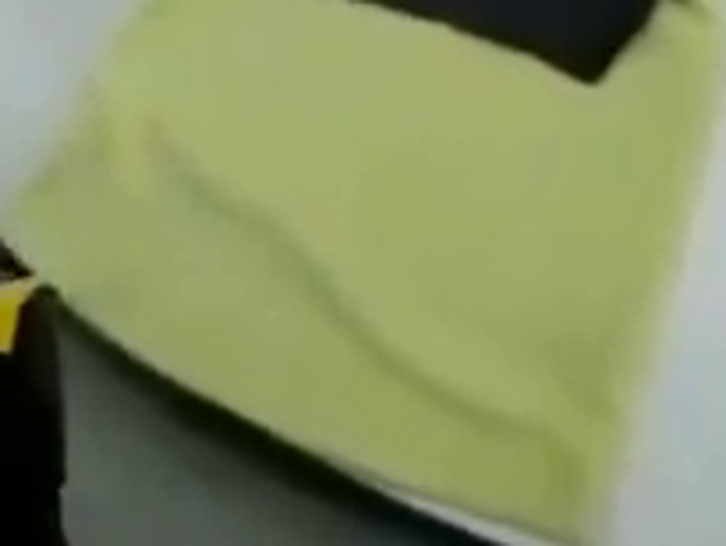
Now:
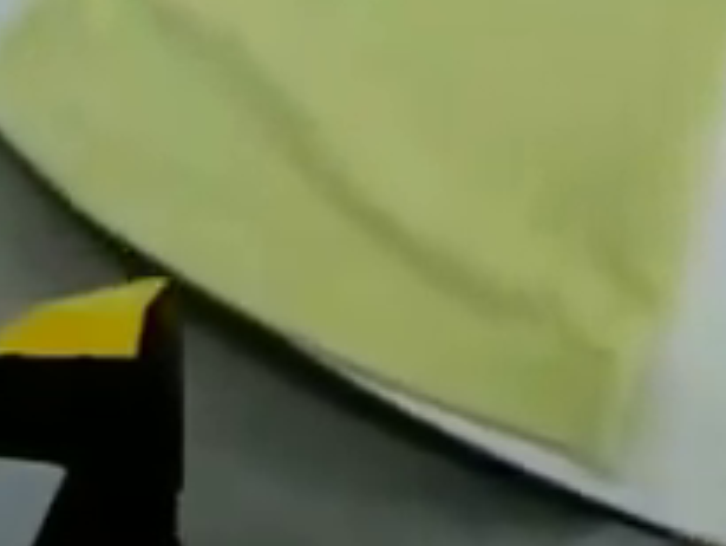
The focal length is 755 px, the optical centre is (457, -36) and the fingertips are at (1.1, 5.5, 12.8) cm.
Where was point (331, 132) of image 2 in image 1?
[347, 290]
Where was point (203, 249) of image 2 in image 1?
[227, 378]
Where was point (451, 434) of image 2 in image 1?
[452, 527]
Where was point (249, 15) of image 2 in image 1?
[273, 190]
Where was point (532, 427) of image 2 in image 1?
[520, 517]
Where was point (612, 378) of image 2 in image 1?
[589, 481]
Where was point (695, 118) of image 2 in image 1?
[652, 288]
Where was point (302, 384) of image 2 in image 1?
[313, 488]
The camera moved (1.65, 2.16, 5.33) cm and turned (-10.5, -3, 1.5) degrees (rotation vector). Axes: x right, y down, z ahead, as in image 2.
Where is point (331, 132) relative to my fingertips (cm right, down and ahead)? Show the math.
Same point in image 1: (347, 290)
Lens distortion: significant, but it mostly cancels in the depth
Corrected for the turn = (347, 290) rotated by (10.5, 3, -1.5) degrees = (399, 137)
Shift in x = 399 - 331 = 68 px
Pixels from centre = 399 - 457 = -58 px
Depth = (focal length * move right - pixels from centre * move ahead) / shift = (755 * 1.65 - (-58) * 5.33) / 68 = (1245.75 - (-309.14)) / 68 = 1554.89 / 68 = 22.9 cm
Right of the camera ≈ -3.9 cm
Down from the camera ≈ 5.3 cm
Offset = (right, down, depth) - fingertips = (-3.9, 5.3, 22.9) - (1.1, 5.5, 12.8) = (-5.0, -0.2, 10.1) cm
If I closed now, would that point be between the fingertips? no
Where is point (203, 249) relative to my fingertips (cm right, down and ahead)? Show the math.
Same point in image 1: (227, 378)
Lens distortion: too large to triangulate
Depth ≈ 22.1 cm
Right of the camera ≈ -8.2 cm
Down from the camera ≈ 9.2 cm
Offset = (right, down, depth) - fingertips = (-8.2, 9.2, 22.1) - (1.1, 5.5, 12.8) = (-9.3, 3.7, 9.3) cm
If I closed now, would that point be between the fingertips? no
